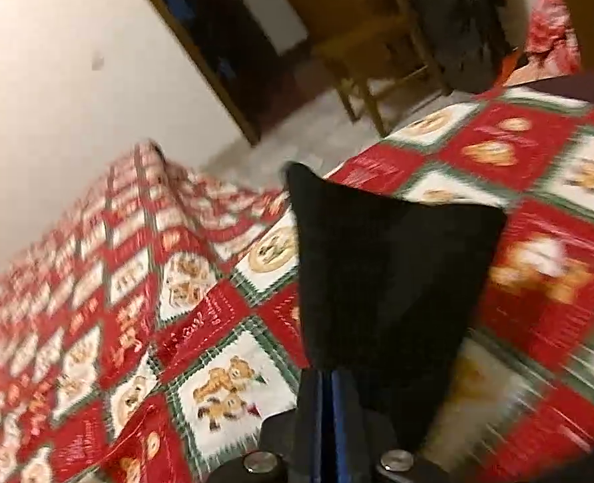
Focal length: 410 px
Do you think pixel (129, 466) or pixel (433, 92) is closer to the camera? Pixel (129, 466)
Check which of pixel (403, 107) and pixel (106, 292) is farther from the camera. Pixel (403, 107)
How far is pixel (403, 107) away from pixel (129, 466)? 6.2 ft
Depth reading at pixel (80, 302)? 2.0 ft
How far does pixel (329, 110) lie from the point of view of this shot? 8.0 ft
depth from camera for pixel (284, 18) 12.3 ft
